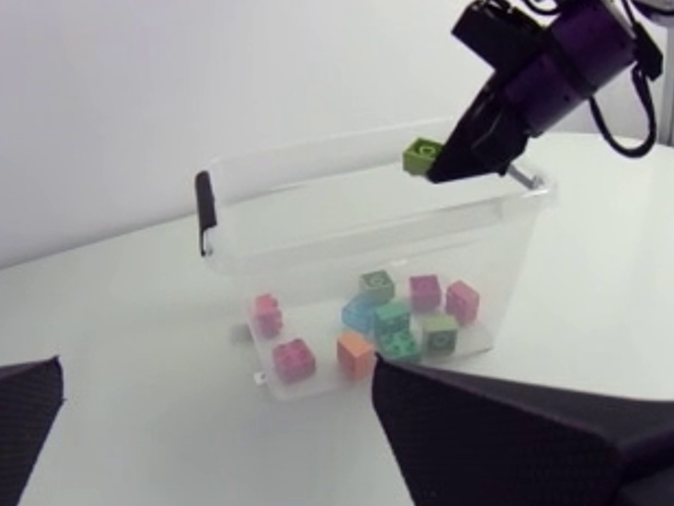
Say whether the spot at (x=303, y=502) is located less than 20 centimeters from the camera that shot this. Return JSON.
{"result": false}
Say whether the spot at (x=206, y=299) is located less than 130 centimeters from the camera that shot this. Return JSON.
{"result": true}
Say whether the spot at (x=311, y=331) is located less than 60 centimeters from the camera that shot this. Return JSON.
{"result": true}
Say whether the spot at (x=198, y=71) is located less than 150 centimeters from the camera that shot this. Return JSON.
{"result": true}
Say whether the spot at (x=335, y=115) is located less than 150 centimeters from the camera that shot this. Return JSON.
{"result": true}
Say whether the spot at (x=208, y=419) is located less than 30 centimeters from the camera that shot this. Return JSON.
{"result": false}
